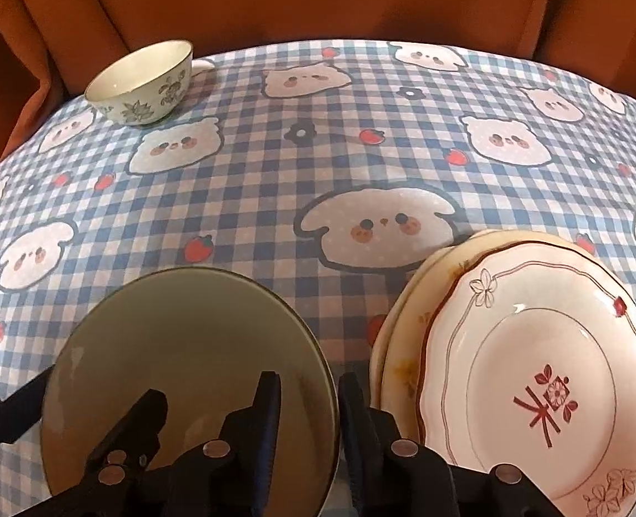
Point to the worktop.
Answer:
[254, 183]

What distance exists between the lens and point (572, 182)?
0.273 meters

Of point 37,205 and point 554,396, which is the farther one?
point 37,205

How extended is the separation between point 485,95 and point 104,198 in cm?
43.2

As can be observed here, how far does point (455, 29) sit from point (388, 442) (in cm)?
51.9

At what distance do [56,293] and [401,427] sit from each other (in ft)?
0.912

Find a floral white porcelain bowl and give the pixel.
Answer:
(141, 83)

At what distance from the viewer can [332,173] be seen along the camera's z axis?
0.273m

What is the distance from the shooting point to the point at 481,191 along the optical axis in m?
0.261

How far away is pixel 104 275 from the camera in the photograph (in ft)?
0.761

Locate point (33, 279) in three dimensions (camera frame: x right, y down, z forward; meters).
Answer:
(-0.262, 0.010, 0.235)

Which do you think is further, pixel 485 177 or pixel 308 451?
pixel 485 177

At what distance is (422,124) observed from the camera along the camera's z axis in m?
0.308

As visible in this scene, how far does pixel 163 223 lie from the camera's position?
25.5 cm

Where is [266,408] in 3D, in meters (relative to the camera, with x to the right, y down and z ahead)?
(-0.014, 0.041, 0.086)

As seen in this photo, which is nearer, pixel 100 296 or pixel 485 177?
pixel 100 296

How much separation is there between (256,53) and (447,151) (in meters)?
0.296

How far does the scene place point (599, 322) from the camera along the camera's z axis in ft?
0.525

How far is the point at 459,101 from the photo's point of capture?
0.335 meters
